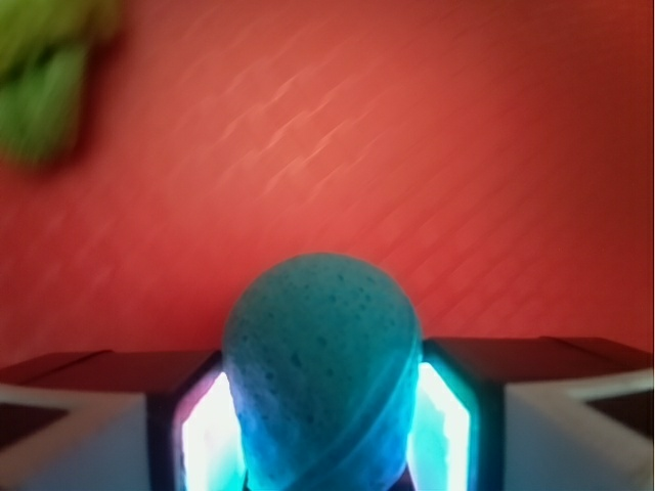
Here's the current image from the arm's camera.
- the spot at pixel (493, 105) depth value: 9.8 cm
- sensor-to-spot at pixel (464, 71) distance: 9.7 cm
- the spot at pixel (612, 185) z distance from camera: 9.7 cm
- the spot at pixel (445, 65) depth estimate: 9.7 cm
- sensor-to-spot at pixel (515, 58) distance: 9.8 cm
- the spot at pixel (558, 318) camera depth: 9.9 cm
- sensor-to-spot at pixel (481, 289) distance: 9.9 cm
